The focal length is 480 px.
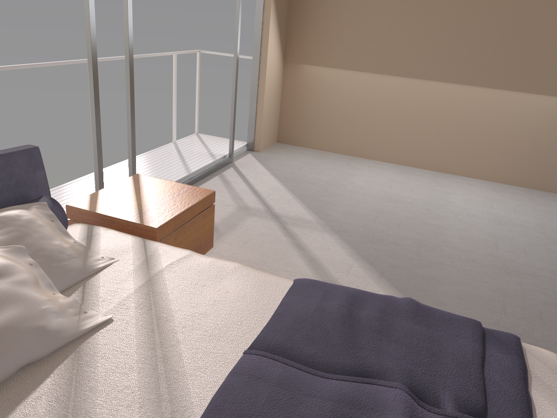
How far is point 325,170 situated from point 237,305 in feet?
12.2

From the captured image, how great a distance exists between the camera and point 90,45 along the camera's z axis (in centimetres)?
297

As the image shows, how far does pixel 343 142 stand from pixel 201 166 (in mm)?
1988

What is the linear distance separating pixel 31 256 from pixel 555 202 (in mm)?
5043

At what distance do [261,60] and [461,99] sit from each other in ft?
7.49

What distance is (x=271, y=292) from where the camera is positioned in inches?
76.1

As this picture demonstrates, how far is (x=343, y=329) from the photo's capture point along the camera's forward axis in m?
1.68

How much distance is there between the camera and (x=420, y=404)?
138 cm

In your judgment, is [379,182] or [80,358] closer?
[80,358]

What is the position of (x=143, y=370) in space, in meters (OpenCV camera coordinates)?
(-0.41, 0.49, 1.46)

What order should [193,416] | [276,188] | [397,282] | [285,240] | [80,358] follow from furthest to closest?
1. [276,188]
2. [285,240]
3. [397,282]
4. [80,358]
5. [193,416]

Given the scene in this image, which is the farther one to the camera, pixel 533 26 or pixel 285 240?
pixel 533 26

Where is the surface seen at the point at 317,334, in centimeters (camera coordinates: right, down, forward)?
(13, 43, 166)

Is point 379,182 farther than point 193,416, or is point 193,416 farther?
point 379,182

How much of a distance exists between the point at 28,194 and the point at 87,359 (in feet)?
3.36

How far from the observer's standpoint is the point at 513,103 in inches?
205

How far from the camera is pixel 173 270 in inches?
79.2

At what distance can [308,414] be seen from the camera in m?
1.31

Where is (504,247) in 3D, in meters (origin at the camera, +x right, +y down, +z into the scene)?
(1.82, 0.31, 3.89)

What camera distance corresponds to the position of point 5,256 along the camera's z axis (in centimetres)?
165

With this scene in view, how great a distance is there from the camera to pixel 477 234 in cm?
409

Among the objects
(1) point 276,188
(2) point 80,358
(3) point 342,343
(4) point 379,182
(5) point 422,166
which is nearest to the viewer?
(2) point 80,358

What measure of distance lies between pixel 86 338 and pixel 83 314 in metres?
0.12
